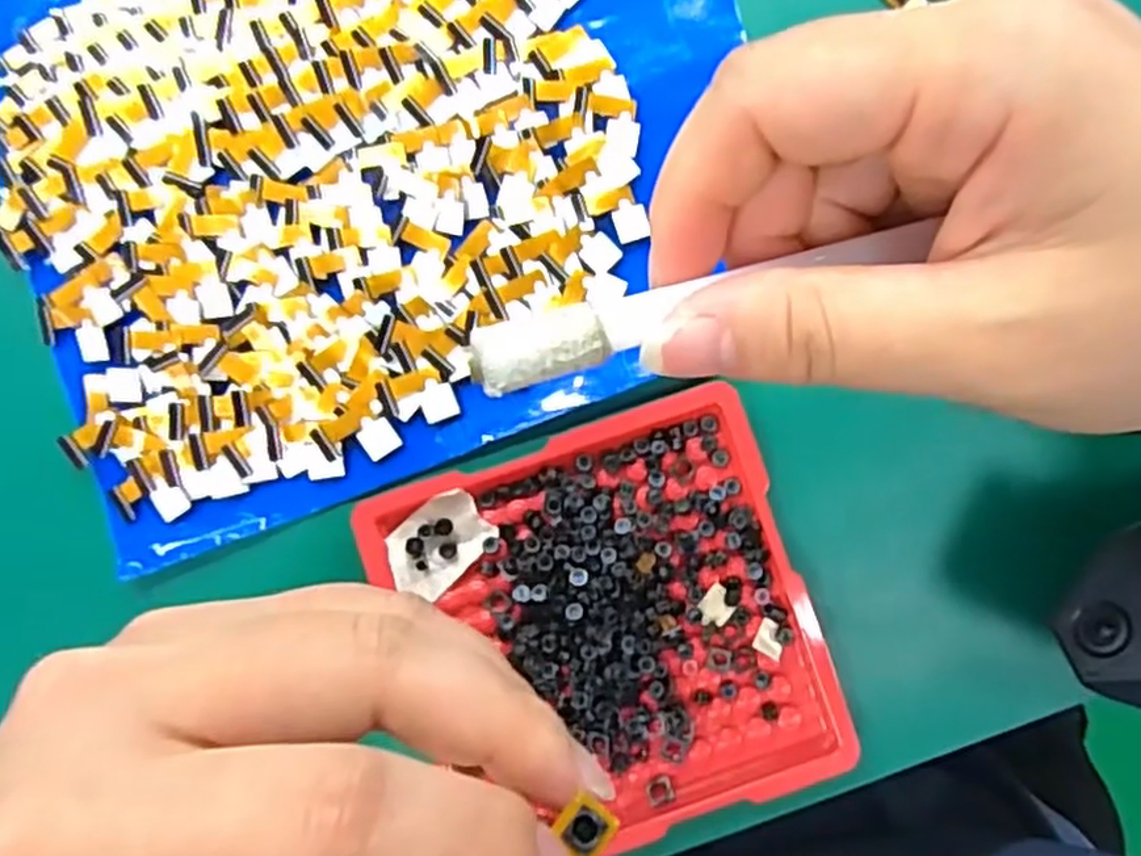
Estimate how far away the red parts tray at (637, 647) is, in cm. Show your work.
Edges: (529, 452), (663, 838)
Physical span ≈ 10.3 cm
Span in the image = √((663 - 529)² + (838 - 452)²) = 409 px
Focal length ≈ 840 px
Distance from the camera = focal length × physical span / span in the image = 840 × 10.3 / 409 = 21.2 cm
